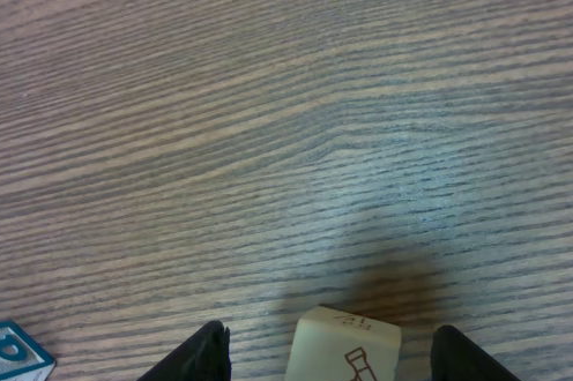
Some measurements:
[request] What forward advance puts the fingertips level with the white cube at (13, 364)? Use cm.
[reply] 2.7 centimeters
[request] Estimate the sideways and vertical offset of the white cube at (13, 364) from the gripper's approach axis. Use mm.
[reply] 119 millimeters left, 38 millimeters down
